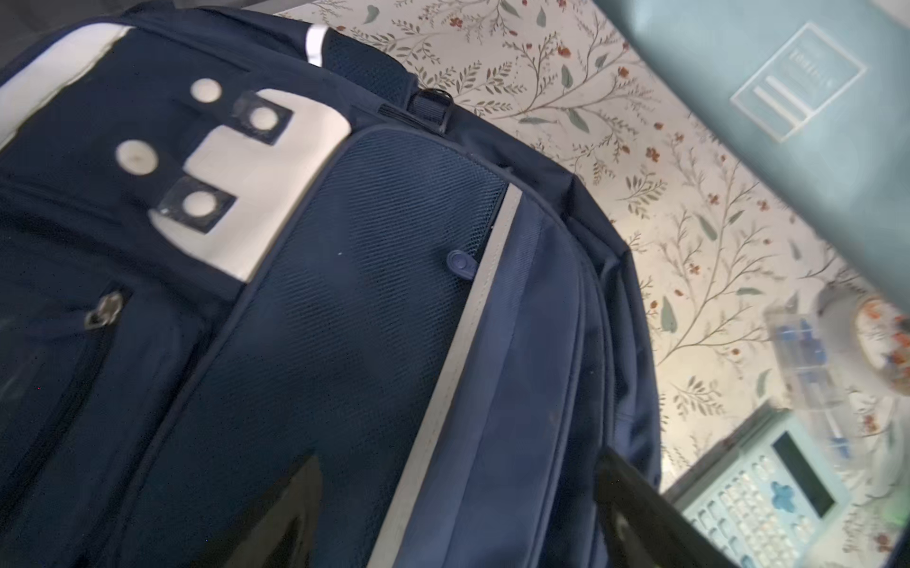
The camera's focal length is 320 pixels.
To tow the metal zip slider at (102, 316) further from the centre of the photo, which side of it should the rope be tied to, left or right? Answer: left
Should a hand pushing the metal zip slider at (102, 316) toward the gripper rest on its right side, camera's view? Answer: no
